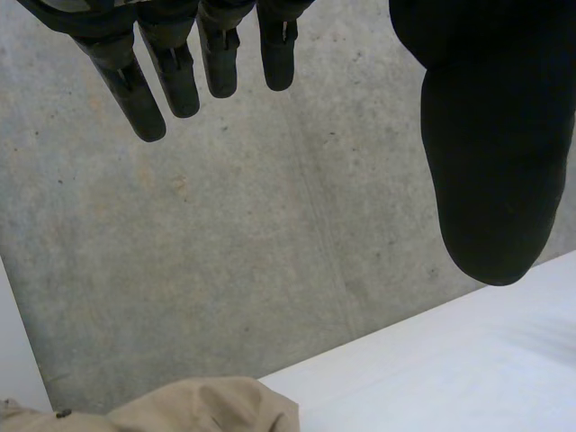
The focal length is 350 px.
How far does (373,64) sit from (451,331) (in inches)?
22.11

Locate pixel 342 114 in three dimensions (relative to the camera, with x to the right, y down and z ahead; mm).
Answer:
(112, -218, 739)

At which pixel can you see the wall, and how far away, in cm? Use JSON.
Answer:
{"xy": [234, 234], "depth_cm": 68.8}

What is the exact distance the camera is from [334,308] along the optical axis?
0.73m

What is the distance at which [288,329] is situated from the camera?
70.7cm

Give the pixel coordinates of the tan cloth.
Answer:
[198,409]

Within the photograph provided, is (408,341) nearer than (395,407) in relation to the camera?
No

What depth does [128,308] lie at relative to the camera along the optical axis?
2.117 ft

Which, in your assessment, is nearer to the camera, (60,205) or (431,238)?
(60,205)

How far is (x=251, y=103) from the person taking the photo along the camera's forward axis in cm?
70.0

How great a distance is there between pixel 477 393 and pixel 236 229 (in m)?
0.47

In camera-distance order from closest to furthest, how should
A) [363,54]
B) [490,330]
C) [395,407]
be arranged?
1. [395,407]
2. [490,330]
3. [363,54]

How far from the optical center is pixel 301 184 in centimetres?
71.8

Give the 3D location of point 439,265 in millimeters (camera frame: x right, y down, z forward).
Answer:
(334, 102, 781)

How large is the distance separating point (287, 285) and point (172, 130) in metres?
0.38

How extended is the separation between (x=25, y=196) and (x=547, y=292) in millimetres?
980

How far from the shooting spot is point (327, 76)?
73.3cm

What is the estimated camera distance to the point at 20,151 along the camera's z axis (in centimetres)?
61.4

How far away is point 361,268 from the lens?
2.433 ft
